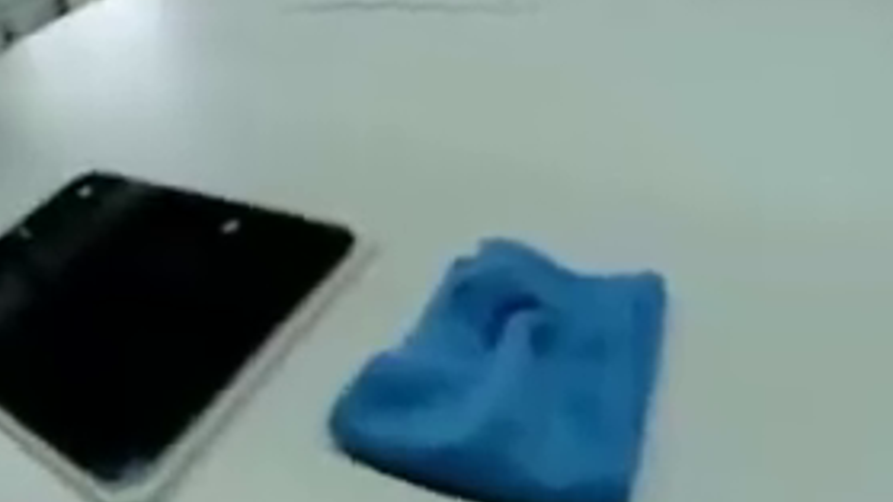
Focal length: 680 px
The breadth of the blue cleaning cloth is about 88 millimeters.
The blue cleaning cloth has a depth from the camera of 204 millimeters.
